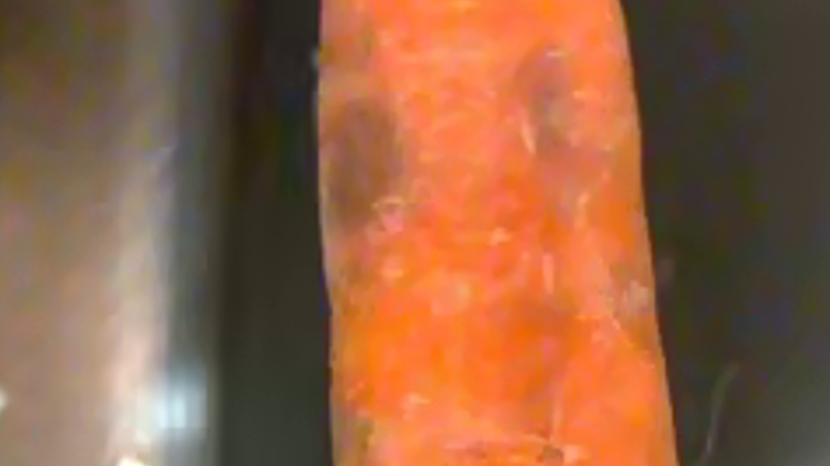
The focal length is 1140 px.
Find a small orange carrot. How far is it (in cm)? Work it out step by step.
Location: (492, 387)
Edge pixels: (330, 398), (665, 377)
Apparent size = sqrt((665 - 330)^2 + (398 - 377)^2) = 336 px
Physical size: about 2.3 cm
Depth = focal length * physical size / apparent size = 1140 * 2.3 / 336 = 7.8 cm
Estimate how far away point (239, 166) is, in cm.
9.3
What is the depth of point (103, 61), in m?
0.090
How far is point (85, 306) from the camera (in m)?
0.098
